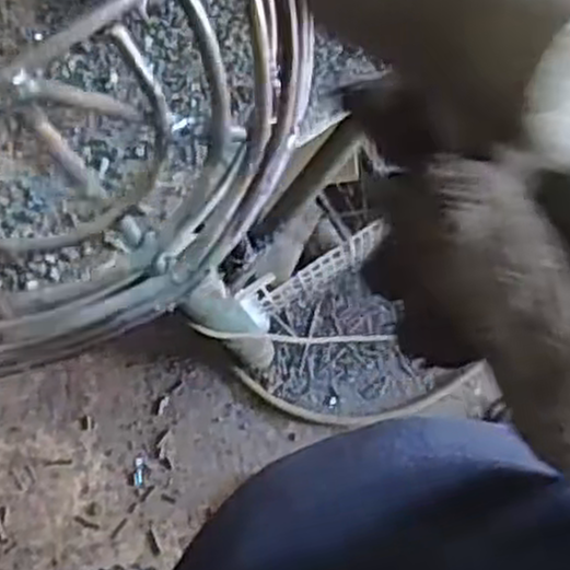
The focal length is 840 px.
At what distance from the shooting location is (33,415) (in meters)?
1.38

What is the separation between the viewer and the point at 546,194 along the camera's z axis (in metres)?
0.18

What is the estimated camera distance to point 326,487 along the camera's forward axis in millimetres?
354

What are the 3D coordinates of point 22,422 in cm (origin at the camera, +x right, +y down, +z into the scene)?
(-38.5, 19.7, 138.3)

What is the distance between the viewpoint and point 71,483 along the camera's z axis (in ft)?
4.47

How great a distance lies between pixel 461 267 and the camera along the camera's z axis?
179mm

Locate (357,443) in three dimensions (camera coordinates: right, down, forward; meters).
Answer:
(0.035, 0.071, 0.403)

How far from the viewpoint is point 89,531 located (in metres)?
1.35

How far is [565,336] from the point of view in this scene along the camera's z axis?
0.586ft

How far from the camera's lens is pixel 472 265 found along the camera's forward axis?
178mm

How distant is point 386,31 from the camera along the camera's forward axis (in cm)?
15.4
